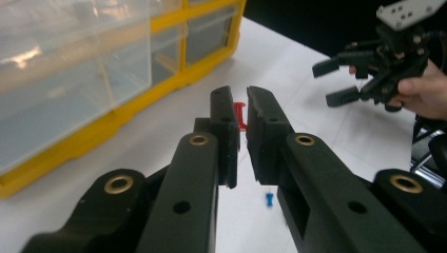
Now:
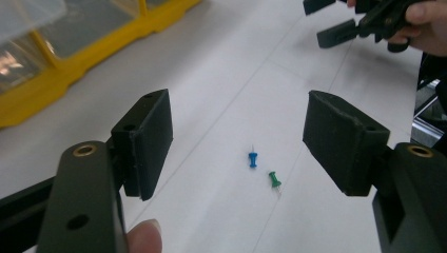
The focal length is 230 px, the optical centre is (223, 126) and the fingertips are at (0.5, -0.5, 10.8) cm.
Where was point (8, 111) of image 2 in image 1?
[76, 145]
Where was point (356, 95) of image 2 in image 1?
[359, 148]
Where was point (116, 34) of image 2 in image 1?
[159, 86]
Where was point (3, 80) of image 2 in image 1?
[75, 121]
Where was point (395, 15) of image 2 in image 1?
[390, 86]
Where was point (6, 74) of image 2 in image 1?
[78, 115]
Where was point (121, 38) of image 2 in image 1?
[163, 90]
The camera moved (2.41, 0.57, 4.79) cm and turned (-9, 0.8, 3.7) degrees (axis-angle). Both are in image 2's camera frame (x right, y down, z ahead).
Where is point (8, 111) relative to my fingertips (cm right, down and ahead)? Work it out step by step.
Same point in image 1: (76, 145)
Lens distortion: small
With the camera's turn undone = (76, 145) rotated by (9, -0.8, -3.7) degrees = (72, 118)
Parallax in x = 72 - 8 = 64 px
Pixels from centre = 72 - 223 = -151 px
Depth = (focal length * move right - pixels from centre * move ahead) / parallax = (230 * 2.41 - (-151) * 4.79) / 64 = (554.3 - (-723.29)) / 64 = 1277.59 / 64 = 20.0 cm
Right of the camera: about -18.9 cm
Down from the camera: about -1.4 cm
From the fingertips = (right, down, depth) - fingertips = (-18.9, -1.4, 20.0) - (0.5, -0.5, 10.8) = (-19.4, -0.9, 9.2) cm
Would closing now pinch that exact spot? no
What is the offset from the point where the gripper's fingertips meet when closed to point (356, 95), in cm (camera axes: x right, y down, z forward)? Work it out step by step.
Same point in image 1: (359, 148)
Lens distortion: small
With the camera's turn undone = (359, 148) rotated by (9, -0.8, -3.7) degrees = (355, 103)
Parallax in y = 103 - 95 = 8 px, too small to triangulate
Depth by eye: about 30.4 cm
Right of the camera: about 17.8 cm
Down from the camera: about -4.2 cm
From the fingertips = (right, down, depth) - fingertips = (17.8, -4.2, 30.4) - (0.5, -0.5, 10.8) = (17.3, -3.7, 19.6) cm
Would closing now pinch that exact spot? no
